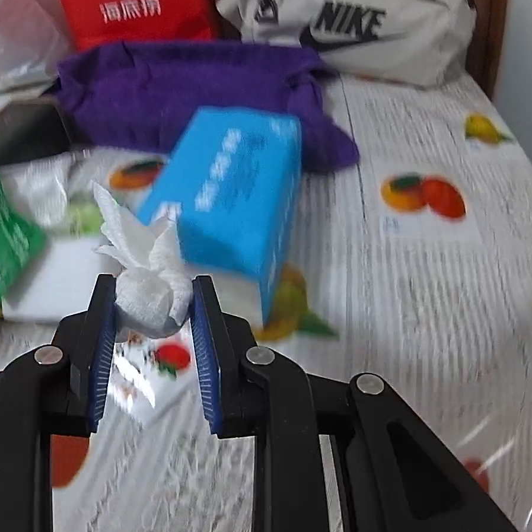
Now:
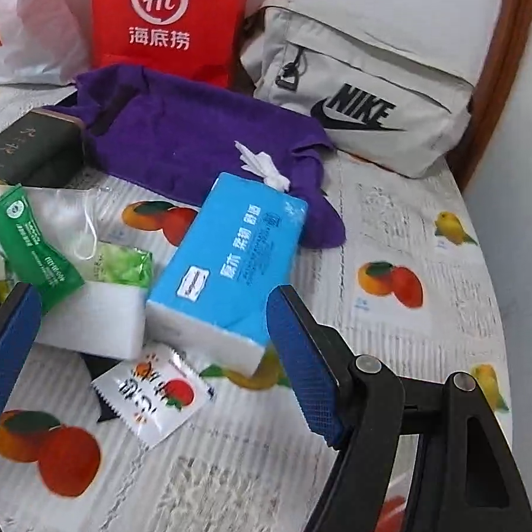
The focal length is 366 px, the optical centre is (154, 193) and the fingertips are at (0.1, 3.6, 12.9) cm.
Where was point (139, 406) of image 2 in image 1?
[127, 379]
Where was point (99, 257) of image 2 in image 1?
[73, 219]
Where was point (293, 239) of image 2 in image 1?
[284, 159]
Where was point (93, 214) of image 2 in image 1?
[66, 179]
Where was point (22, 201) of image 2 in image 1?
out of view
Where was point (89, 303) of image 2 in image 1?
[52, 264]
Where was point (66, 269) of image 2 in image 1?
[31, 234]
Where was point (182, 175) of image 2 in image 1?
[166, 127]
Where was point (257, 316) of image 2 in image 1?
[244, 246]
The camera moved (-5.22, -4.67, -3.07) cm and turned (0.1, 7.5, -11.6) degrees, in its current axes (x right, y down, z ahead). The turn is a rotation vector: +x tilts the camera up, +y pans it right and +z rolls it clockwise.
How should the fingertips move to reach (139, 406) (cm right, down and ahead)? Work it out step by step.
In image 1: (127, 379)
Lens distortion: noticeable, but triangulation still works here
Without the rotation = (127, 379) rotated by (-0.1, -7.5, 11.6) degrees = (40, 370)
Shift in x = 40 - 139 = -99 px
Pixels from centre = 40 - 154 = -114 px
Depth = (focal length * move right - pixels from centre * move ahead) / shift = (366 * (-5.22) - (-114) * (-3.07)) / (-99) = (-1910.52 - 349.98) / (-99) = -2260.5 / (-99) = 22.8 cm
Right of the camera ~ -1.1 cm
Down from the camera ~ 15.2 cm
Offset = (right, down, depth) - fingertips = (-1.1, 15.2, 22.8) - (0.1, 3.6, 12.9) = (-1.2, 11.6, 9.9) cm
Between the fingers? no
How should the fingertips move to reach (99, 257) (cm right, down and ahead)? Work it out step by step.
In image 1: (73, 219)
Lens distortion: small
Without the rotation = (73, 219) rotated by (-0.1, -7.5, 11.6) degrees = (17, 198)
Shift in x = 17 - 99 = -82 px
Pixels from centre = 17 - 154 = -137 px
Depth = (focal length * move right - pixels from centre * move ahead) / shift = (366 * (-5.22) - (-137) * (-3.07)) / (-82) = (-1910.52 - 420.59) / (-82) = -2331.11 / (-82) = 28.4 cm
Right of the camera ~ -4.4 cm
Down from the camera ~ 5.1 cm
Offset = (right, down, depth) - fingertips = (-4.4, 5.1, 28.4) - (0.1, 3.6, 12.9) = (-4.5, 1.5, 15.5) cm
Between the fingers? no
